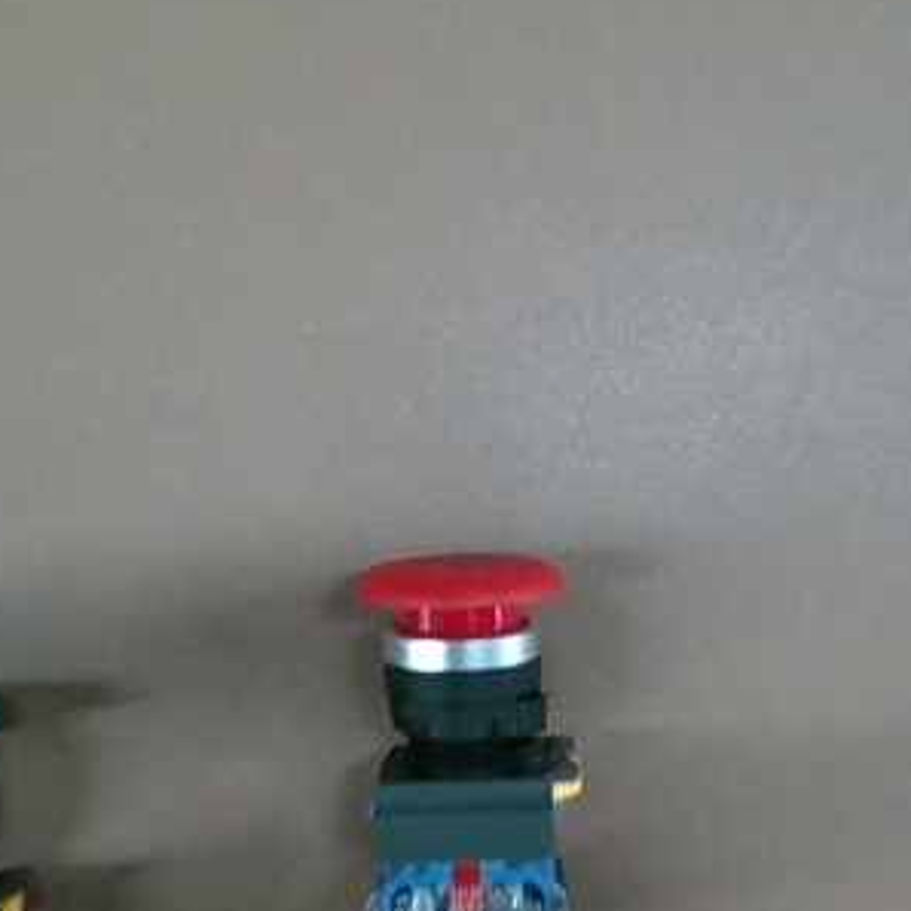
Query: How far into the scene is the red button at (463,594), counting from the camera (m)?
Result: 0.218 m
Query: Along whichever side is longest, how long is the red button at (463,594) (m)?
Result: 0.036 m
